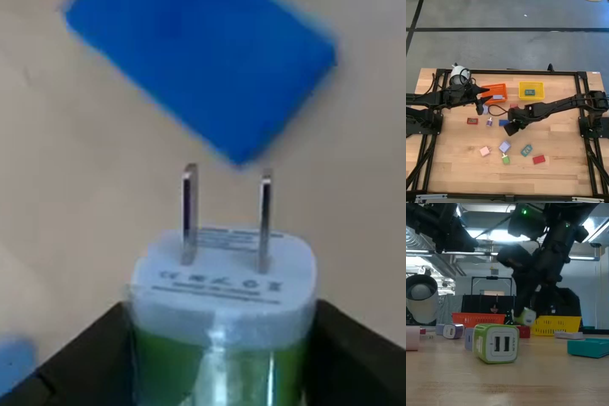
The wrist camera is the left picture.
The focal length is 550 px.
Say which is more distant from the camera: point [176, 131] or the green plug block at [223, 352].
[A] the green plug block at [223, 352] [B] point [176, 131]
[B]
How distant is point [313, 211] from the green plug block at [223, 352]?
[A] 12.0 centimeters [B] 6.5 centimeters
[B]
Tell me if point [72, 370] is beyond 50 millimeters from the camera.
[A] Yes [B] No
[A]
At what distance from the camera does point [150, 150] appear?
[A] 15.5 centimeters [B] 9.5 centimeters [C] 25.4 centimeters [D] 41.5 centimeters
[A]
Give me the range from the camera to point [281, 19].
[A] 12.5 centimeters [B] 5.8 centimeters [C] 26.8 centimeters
[A]
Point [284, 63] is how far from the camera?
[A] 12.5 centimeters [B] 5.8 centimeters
[A]
